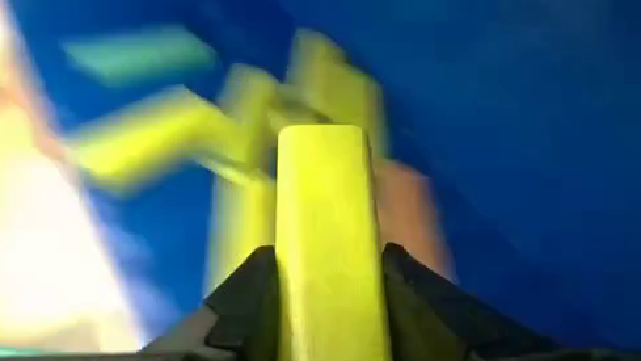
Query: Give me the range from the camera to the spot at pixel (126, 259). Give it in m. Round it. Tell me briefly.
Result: Measured from the camera, the spot at pixel (126, 259) is 0.19m away.
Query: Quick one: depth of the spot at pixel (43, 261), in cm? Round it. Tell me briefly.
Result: The depth of the spot at pixel (43, 261) is 19cm.
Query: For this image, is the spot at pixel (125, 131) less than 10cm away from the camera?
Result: no
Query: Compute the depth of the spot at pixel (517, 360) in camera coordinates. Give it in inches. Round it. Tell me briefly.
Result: The camera is separated from the spot at pixel (517, 360) by 2in.
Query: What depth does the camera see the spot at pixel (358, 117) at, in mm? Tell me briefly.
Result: From where the picture was taken, the spot at pixel (358, 117) is about 251mm away.
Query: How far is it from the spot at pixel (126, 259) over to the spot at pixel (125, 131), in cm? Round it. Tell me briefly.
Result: The straight-line distance between the spot at pixel (126, 259) and the spot at pixel (125, 131) is 8cm.
